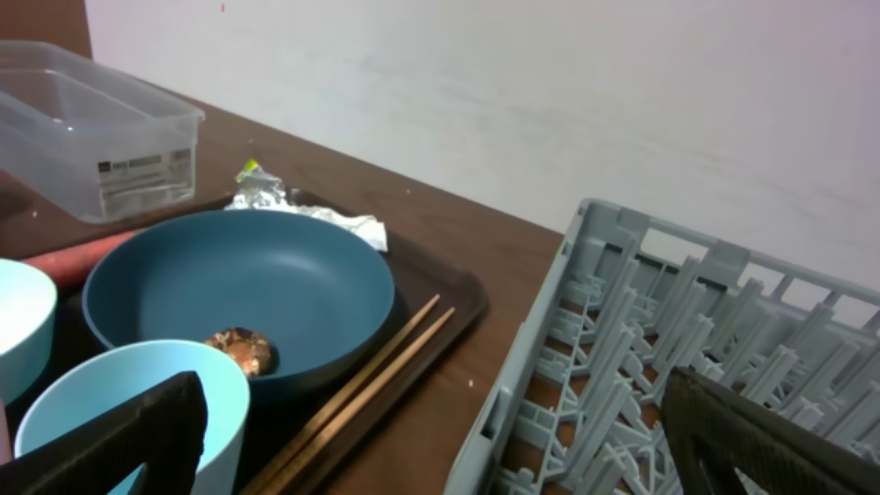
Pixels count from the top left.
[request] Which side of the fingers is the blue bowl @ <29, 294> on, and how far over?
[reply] Left 25.2 centimeters.
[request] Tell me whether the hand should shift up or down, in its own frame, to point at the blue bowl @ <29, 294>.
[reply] Down.
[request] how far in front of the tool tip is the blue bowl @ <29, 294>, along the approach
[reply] 16.2 centimeters.
